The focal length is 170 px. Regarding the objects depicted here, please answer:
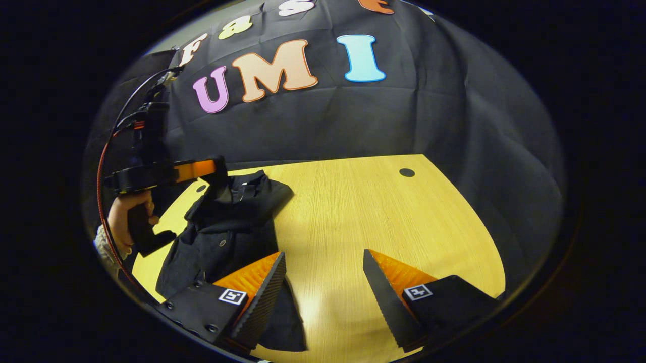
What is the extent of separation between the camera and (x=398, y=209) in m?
0.367

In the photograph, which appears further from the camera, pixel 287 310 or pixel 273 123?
pixel 273 123

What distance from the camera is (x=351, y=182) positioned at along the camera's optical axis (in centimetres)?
48.2

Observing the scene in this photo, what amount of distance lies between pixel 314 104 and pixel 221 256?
67.6 centimetres

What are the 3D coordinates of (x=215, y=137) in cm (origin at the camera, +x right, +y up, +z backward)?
(-59.2, 38.3, -74.9)

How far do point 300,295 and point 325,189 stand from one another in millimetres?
319

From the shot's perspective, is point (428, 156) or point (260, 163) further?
point (260, 163)

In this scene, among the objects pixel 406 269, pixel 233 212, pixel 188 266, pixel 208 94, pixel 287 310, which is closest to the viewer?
pixel 406 269

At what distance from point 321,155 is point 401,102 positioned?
44.9 centimetres

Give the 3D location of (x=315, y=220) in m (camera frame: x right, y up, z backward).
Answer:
(-0.010, -0.057, -0.361)

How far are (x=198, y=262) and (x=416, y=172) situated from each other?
68.8 centimetres

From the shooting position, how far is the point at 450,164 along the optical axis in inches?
24.45

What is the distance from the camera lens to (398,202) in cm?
38.5

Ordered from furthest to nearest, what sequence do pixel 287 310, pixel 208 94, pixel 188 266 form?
pixel 208 94 → pixel 188 266 → pixel 287 310

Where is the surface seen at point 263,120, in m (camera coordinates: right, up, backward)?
(-0.259, 0.406, -0.663)

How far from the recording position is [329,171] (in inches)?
21.73

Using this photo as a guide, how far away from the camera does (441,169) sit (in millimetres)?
649

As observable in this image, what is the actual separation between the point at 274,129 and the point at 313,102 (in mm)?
230

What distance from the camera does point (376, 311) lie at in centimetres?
17.5

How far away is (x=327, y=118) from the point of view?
0.618 m

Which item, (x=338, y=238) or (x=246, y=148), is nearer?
(x=338, y=238)

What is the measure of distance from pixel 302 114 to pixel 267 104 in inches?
7.06

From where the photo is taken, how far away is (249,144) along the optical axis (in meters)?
0.759
